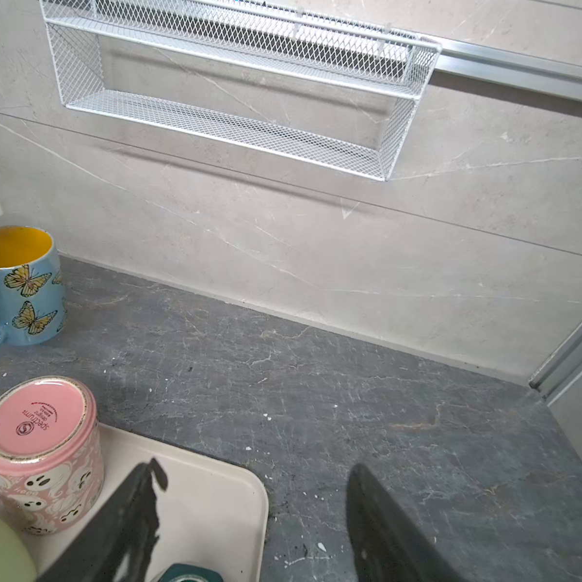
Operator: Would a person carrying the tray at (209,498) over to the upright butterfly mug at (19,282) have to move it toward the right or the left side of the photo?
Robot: left
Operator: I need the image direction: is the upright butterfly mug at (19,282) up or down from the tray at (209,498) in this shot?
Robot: up
